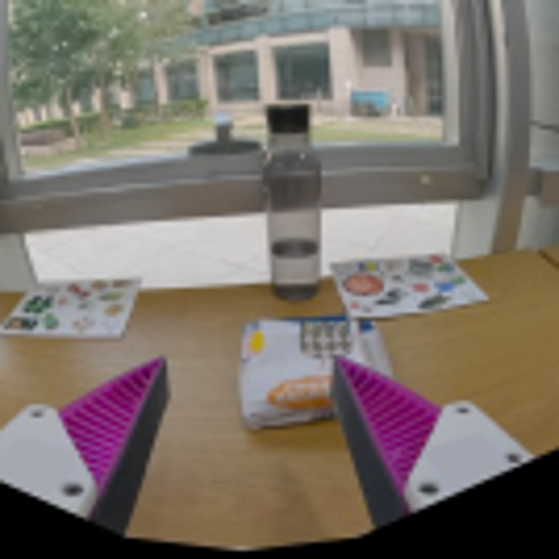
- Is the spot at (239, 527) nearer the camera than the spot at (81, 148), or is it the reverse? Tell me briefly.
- Going with the spot at (239, 527).
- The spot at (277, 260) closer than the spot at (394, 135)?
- Yes.
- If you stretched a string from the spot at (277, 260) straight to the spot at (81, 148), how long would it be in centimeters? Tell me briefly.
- 48.9 cm
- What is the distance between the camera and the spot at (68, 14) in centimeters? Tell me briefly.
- 50.7 cm or so.
